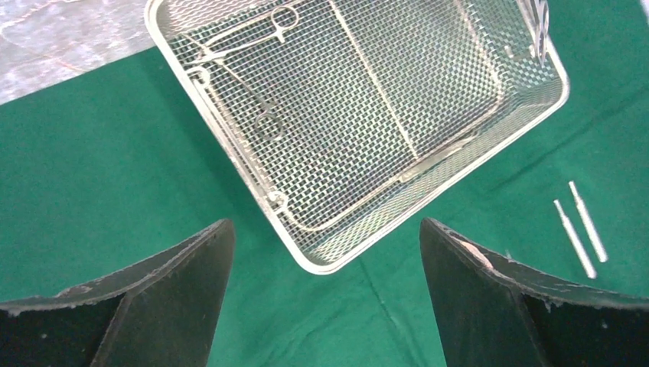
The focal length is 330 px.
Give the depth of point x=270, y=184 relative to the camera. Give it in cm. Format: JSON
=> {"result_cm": 31.9}
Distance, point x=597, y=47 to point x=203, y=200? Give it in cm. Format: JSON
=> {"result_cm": 56.3}
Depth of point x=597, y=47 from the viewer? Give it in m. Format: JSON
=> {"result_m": 0.466}
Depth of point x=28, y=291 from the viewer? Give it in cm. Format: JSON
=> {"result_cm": 26.2}
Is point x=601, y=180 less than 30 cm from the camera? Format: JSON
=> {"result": false}
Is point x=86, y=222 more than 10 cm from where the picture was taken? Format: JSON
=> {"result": true}
